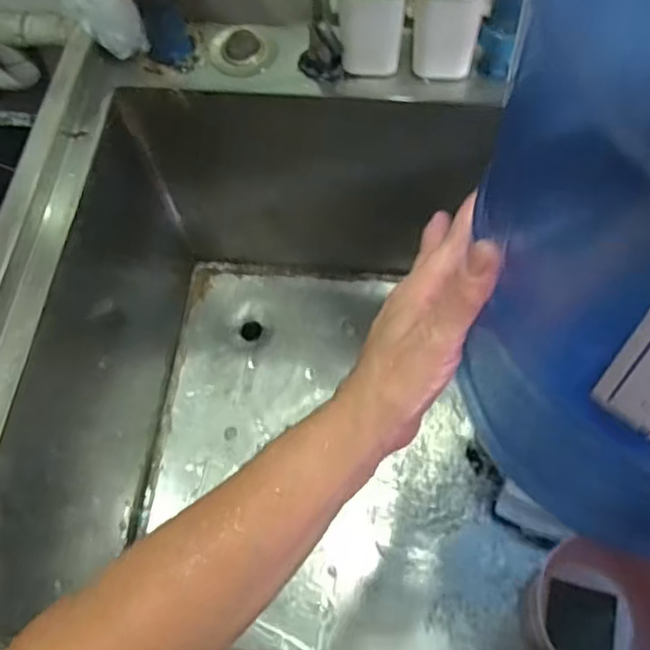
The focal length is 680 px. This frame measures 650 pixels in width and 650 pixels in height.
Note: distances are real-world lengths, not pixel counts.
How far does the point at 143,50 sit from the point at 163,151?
228mm

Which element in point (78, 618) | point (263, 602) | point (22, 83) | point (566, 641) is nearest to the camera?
point (78, 618)

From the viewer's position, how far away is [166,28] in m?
0.67

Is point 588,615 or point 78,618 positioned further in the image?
point 588,615

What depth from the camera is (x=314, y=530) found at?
0.35 m

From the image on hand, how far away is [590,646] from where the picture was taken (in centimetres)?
76.7

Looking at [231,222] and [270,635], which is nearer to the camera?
[270,635]

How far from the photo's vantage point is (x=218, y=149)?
93.8 centimetres

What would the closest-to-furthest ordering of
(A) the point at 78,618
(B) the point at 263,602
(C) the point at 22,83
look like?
(A) the point at 78,618 → (B) the point at 263,602 → (C) the point at 22,83

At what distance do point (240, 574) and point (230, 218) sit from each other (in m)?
0.72

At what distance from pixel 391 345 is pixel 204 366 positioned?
2.116 ft

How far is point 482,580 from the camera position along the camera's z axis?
2.762 feet

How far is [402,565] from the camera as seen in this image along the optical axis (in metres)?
0.85

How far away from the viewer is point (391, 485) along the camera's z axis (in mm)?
884

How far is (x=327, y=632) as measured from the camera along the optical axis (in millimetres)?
824

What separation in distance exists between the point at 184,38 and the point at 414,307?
48.4 centimetres

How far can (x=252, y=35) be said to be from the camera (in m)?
0.70

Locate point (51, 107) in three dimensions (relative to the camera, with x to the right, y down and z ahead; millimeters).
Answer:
(-267, -212, 650)

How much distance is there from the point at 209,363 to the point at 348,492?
2.067 ft

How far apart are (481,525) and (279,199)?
0.52 m

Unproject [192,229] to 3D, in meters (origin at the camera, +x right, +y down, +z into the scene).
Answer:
(-0.193, -0.140, 0.980)

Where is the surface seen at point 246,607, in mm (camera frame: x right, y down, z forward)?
(-38, 136, 342)

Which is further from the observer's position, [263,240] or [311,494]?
[263,240]
